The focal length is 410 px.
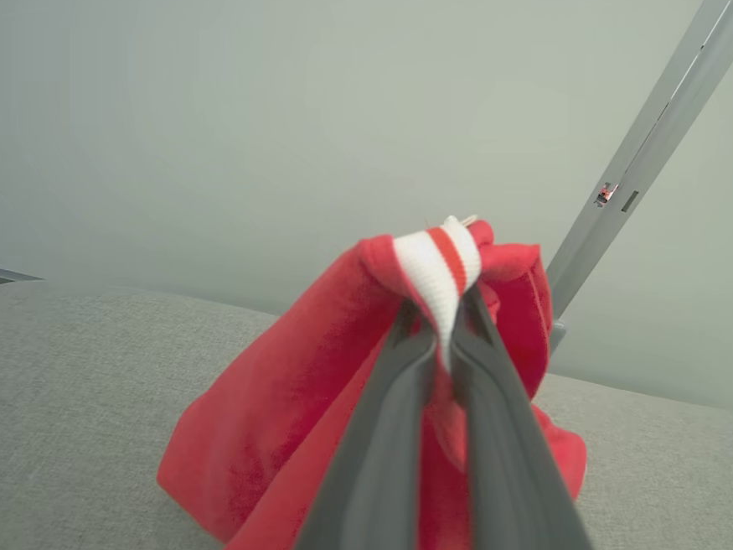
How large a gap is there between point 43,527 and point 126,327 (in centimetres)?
14.8

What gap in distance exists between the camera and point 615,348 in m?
0.69

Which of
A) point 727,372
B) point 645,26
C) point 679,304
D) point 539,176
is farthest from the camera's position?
point 727,372

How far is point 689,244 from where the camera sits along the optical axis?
0.56 m

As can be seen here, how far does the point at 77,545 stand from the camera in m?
0.22

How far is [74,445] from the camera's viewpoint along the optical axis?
0.26 meters

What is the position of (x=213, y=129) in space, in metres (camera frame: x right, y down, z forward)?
(-0.197, -0.189, 0.552)

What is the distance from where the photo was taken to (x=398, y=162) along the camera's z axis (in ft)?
1.78

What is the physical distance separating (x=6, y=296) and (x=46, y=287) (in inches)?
1.05

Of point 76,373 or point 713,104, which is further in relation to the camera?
point 713,104

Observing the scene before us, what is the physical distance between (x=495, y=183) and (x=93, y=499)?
51.0cm

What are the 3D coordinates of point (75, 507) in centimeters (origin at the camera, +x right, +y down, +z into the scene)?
(-15.5, 12.5, 23.6)

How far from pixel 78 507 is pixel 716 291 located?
0.82 m

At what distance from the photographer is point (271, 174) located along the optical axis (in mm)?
579

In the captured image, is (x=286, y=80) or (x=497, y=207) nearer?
(x=286, y=80)

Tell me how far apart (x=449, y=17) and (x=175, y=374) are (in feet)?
1.46

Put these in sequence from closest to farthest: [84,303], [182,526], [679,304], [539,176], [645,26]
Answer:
[182,526] < [84,303] < [645,26] < [539,176] < [679,304]

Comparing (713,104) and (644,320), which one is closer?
(713,104)

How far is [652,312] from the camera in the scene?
0.64 m

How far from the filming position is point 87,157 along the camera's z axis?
598 millimetres

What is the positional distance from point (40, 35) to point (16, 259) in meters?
0.38

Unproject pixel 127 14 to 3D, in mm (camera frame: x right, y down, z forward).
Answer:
(-273, -299, 485)

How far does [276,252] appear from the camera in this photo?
2.144 feet
